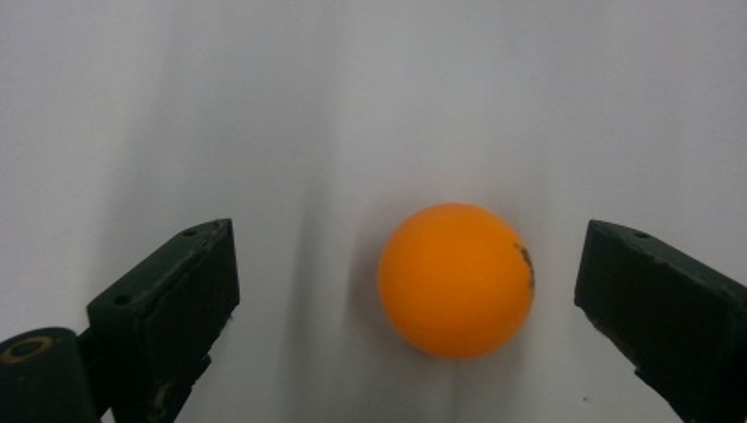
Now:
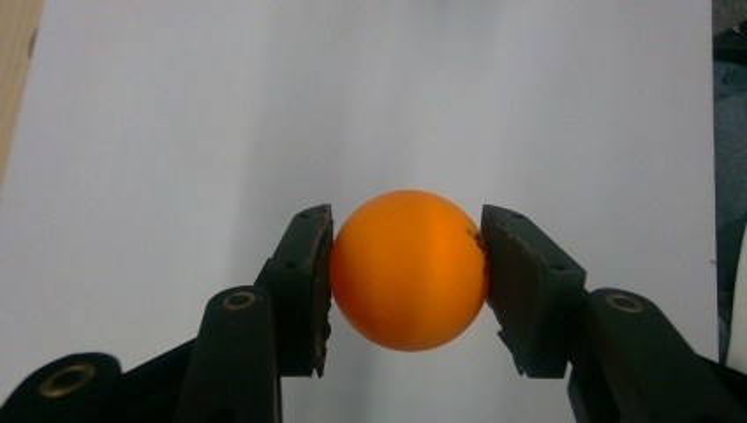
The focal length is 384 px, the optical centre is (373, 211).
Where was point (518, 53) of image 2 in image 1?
[654, 43]
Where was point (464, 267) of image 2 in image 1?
moved
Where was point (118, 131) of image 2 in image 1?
out of view
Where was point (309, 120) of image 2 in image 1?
[242, 154]
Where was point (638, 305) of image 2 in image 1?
on the gripper
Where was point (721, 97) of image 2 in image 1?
out of view
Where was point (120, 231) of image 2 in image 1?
out of view
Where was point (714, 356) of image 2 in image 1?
out of view
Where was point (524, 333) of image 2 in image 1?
on the gripper
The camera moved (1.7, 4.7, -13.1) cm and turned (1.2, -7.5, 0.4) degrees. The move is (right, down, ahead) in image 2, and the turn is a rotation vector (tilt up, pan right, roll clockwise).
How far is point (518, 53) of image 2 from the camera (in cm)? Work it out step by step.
Same point in image 1: (654, 43)
Lens distortion: small
With the camera's turn undone = (654, 43) rotated by (-1.2, 7.5, -0.4) degrees = (735, 32)
Parallax in x = 735 − 518 = 217 px
Pixels from centre = 735 − 373 = 362 px
Depth = (focal length × move right − pixels from centre × move ahead) ÷ parallax = (384 × 1.7 − 362 × (-13.1)) ÷ 217 = (652.8 − (-4742.2)) ÷ 217 = 5395 ÷ 217 = 24.9 cm
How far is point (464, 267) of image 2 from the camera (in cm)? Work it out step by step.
Same point in image 1: it moved, so can't triangulate
Depth by eye ≈ 7.5 cm
